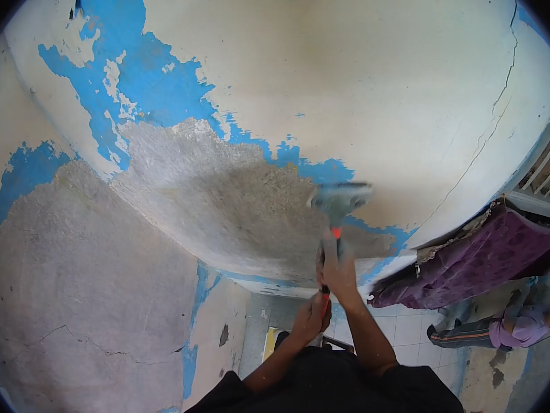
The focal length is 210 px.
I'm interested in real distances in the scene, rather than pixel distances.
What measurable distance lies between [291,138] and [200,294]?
98.2cm

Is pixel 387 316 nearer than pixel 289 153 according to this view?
No

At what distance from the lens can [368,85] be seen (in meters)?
0.167

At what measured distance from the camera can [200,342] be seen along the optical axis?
36.44 inches

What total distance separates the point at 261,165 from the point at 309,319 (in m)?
0.300

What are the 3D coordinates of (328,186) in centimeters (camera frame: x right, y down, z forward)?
(8.1, -3.1, 31.6)

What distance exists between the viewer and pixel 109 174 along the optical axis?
1.292 ft

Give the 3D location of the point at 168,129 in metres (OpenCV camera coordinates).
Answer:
(-0.149, -0.110, 0.259)

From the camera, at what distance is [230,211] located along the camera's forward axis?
45.4cm

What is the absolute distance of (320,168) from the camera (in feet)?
0.955

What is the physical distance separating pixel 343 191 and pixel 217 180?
209 mm

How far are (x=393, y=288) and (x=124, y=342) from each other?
3.178 ft

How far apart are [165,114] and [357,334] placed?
1.609ft

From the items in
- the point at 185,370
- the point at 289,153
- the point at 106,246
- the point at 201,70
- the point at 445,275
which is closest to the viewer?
the point at 201,70

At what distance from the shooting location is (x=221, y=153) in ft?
0.969

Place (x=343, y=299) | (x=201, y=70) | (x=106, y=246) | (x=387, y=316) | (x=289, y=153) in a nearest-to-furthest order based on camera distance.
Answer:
(x=201, y=70) → (x=289, y=153) → (x=343, y=299) → (x=106, y=246) → (x=387, y=316)

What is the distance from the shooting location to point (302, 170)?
302 millimetres

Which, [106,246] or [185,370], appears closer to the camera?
[106,246]

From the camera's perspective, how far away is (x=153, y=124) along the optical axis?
0.818 feet

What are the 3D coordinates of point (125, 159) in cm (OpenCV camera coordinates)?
(-29.5, -9.7, 33.5)

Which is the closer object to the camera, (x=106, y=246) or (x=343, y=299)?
(x=343, y=299)

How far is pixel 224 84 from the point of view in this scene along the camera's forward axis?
0.635ft

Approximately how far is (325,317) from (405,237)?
257mm
